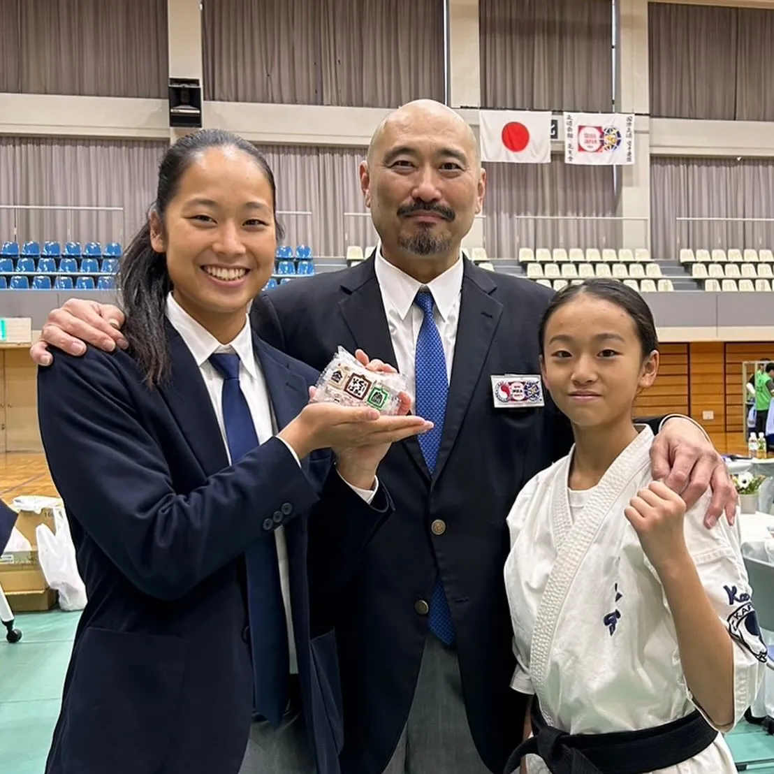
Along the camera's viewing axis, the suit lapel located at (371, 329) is 1.83 m out.
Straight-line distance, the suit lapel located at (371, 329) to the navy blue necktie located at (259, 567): 0.48 m.
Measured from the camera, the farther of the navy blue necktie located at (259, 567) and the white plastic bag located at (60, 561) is the white plastic bag.
